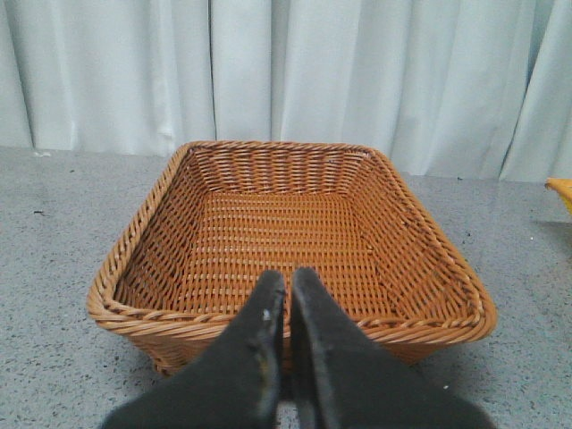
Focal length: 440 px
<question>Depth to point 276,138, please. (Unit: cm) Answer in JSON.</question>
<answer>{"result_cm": 66.3}</answer>
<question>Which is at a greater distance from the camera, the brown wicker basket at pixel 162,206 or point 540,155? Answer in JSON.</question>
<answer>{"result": "point 540,155"}</answer>
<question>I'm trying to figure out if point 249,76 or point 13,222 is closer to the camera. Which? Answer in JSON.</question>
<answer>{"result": "point 13,222"}</answer>
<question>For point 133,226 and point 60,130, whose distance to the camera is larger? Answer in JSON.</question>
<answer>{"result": "point 60,130"}</answer>
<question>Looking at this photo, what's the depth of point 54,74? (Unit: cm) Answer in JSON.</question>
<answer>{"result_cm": 63.6}</answer>
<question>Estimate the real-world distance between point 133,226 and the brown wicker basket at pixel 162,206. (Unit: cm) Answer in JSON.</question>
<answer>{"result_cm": 5.6}</answer>
